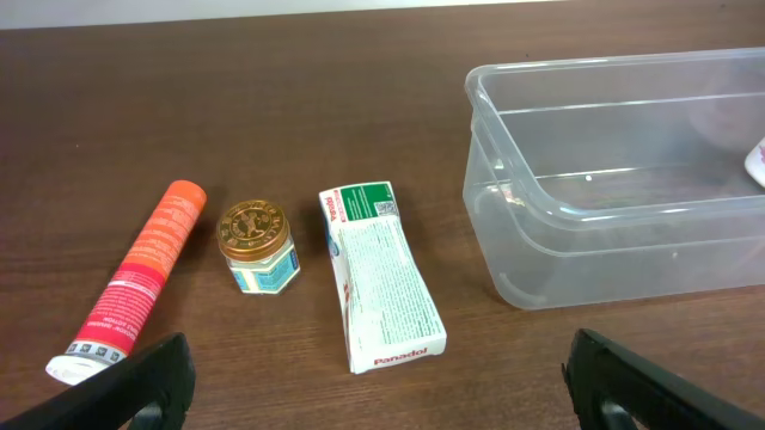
Would a gripper entering from the right border of the photo reach the jar sooner than one entering from the left border?
Answer:
no
If this image were spun half a turn, would the gripper appear right of the jar?
Answer:
no
If every pixel's x were replaced by width minus x, which side would the container @ (614,198) land on, left or right?
Answer:
left
